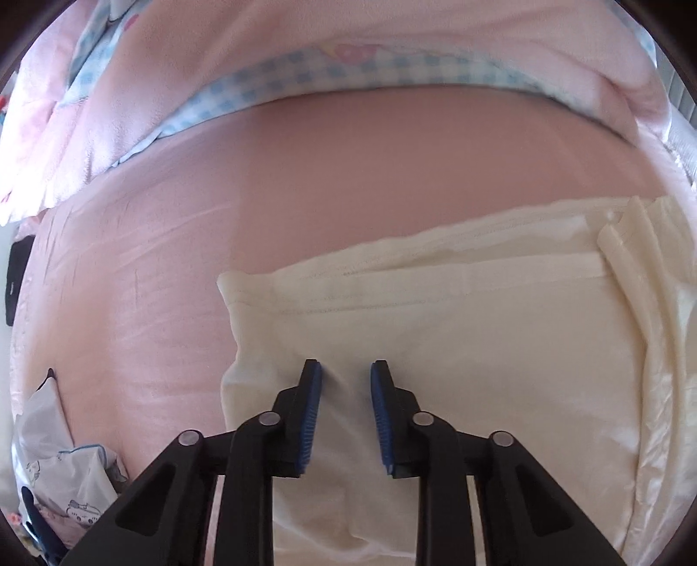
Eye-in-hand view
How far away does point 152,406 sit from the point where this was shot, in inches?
5.4 inches from the camera.
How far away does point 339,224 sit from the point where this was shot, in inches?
6.1 inches from the camera.
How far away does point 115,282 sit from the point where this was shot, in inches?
6.8 inches from the camera.
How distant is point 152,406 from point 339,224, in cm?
roughly 17.4 centimeters
